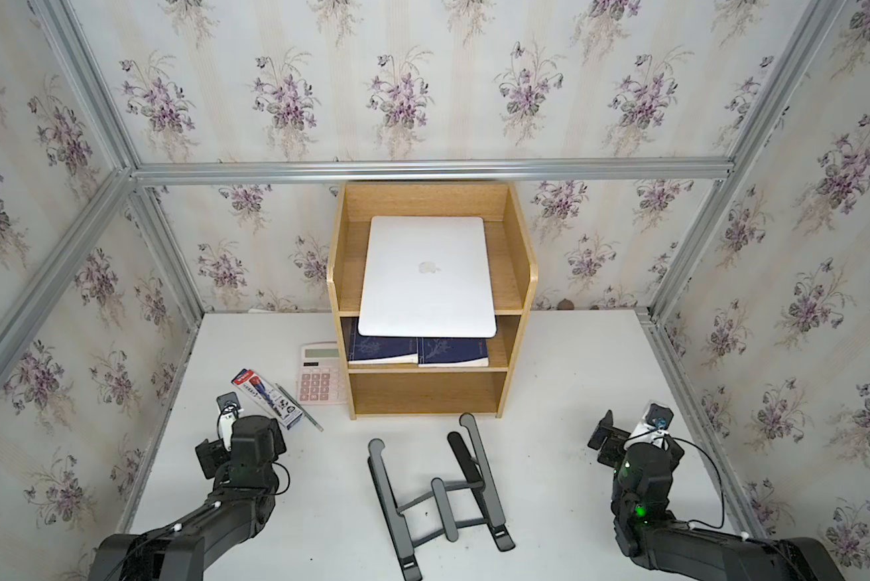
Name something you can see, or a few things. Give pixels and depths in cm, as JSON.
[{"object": "pink white calculator", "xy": [320, 374], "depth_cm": 108.1}]
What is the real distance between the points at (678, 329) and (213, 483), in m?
1.110
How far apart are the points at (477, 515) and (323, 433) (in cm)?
35.5
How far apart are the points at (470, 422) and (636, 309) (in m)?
0.664
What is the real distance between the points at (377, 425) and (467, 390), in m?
0.210
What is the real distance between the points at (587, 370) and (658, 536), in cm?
52.6
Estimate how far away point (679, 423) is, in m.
1.034
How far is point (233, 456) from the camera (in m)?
0.698
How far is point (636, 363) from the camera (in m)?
1.142
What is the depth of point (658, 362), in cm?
113.8
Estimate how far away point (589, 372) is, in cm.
111.5
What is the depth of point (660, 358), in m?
1.165
